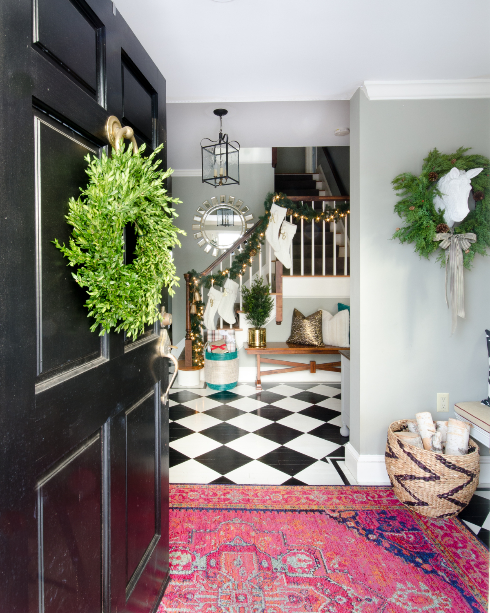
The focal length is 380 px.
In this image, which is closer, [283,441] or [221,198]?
[283,441]

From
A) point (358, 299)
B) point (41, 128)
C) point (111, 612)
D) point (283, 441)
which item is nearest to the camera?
point (41, 128)

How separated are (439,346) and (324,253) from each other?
2248 millimetres

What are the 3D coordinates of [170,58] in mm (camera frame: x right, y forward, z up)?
(-385, 1979, 1286)

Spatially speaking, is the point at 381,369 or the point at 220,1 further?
the point at 381,369

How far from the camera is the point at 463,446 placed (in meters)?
2.03

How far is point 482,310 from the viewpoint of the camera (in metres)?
2.31

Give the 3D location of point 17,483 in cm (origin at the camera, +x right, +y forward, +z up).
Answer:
(-42, 70, -32)

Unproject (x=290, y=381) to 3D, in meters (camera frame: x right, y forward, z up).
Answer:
(0.56, 4.64, -0.92)

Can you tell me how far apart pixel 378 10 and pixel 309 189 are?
4.87 meters

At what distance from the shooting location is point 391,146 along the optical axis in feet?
7.43

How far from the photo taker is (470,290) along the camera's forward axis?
2.29 metres

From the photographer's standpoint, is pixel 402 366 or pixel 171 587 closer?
pixel 171 587

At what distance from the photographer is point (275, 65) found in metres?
2.03

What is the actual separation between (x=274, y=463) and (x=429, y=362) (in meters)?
1.19

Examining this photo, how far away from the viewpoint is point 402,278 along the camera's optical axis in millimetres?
2303

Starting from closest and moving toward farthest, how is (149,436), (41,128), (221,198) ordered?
(41,128), (149,436), (221,198)

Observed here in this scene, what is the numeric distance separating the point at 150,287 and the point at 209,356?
3134 millimetres

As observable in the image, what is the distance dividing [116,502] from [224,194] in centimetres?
509

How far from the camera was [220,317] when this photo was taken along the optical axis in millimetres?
4711

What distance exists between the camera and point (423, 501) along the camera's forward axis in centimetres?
193

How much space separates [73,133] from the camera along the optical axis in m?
0.93

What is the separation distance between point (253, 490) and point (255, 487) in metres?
0.04
